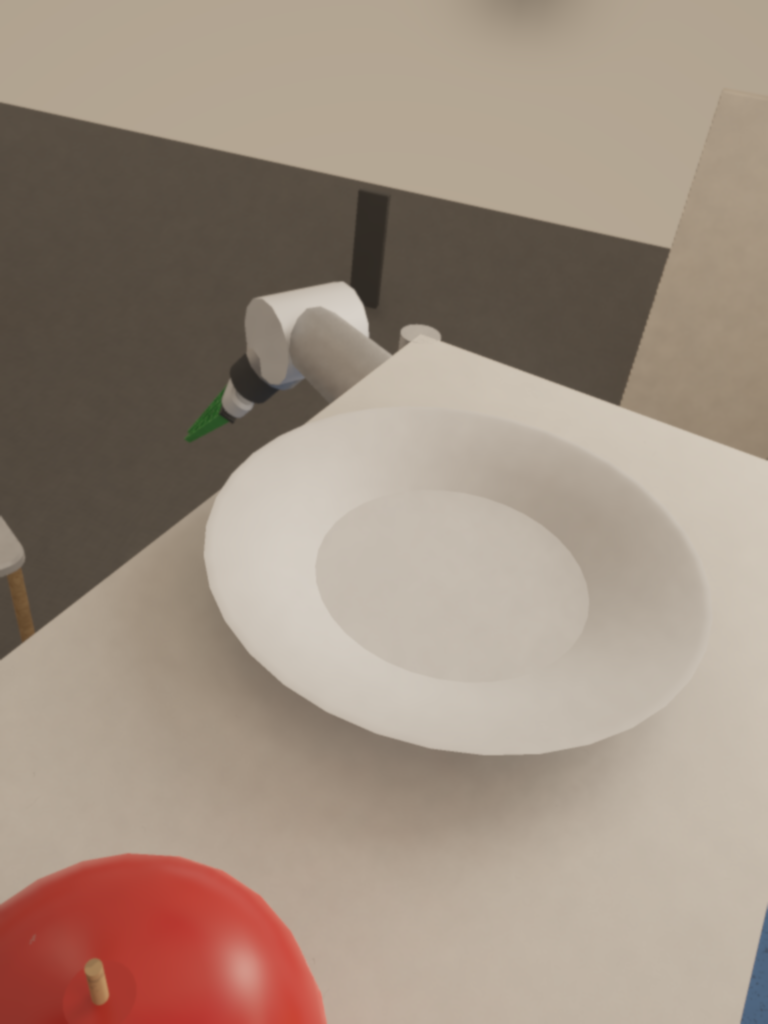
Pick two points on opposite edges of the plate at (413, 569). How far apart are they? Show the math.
Physical span ≈ 17.1 cm
Edge pixels: (209, 518), (707, 643)
Span in pixels = sqrt((707 - 209)^2 + (643 - 518)^2) = 513 px
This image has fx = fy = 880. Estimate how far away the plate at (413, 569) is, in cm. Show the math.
Distance from the camera = focal length * physical span / span in pixels = 880 * 17.1 / 513 = 29.3 cm
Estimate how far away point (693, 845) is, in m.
0.247
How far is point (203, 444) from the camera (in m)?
2.812
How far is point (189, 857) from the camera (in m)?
0.228
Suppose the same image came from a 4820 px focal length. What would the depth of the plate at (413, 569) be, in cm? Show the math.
Distance from the camera = focal length * physical span / span in pixels = 4820 * 17.1 / 513 = 160.7 cm
